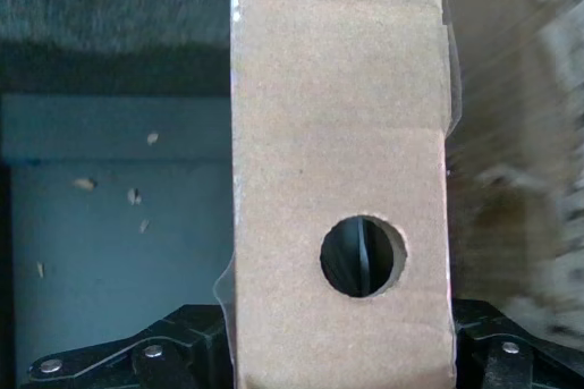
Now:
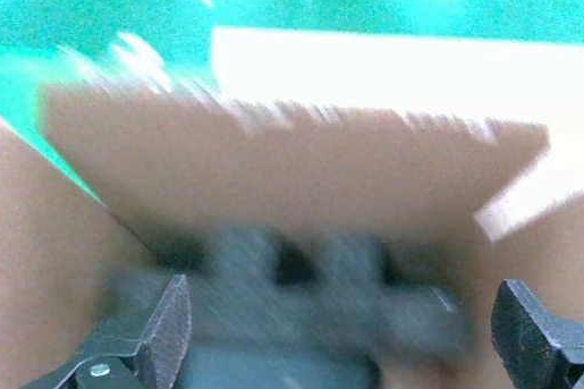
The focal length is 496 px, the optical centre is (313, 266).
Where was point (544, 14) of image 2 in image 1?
out of view
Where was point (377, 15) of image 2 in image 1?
out of view
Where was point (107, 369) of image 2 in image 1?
on the gripper
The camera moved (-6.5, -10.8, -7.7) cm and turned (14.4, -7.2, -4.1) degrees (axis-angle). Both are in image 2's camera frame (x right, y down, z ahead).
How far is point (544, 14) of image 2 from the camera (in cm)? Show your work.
Same point in image 1: out of view, so can't triangulate
Depth by eye ≈ 46.6 cm
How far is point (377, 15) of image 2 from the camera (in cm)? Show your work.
Same point in image 1: out of view, so can't triangulate
Depth by eye ≈ 46.2 cm
